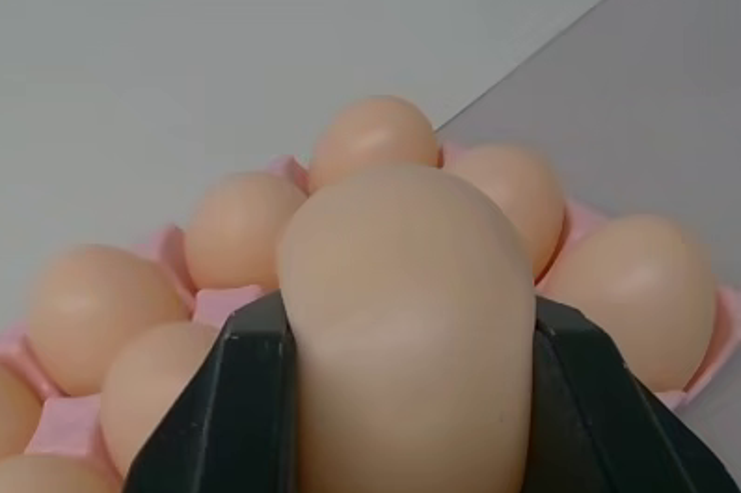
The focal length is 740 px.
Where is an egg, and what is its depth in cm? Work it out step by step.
Pixel: (635, 274)
Edge pixels: (587, 238), (706, 345)
Size in pixels = √((706 - 587)² + (345 - 238)²) = 160 px
Physical size ≈ 3.5 cm
Distance = focal length × physical size / size in pixels = 740 × 3.5 / 160 = 16.2 cm
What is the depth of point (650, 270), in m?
0.164
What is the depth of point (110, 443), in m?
0.158
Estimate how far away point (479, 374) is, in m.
0.078
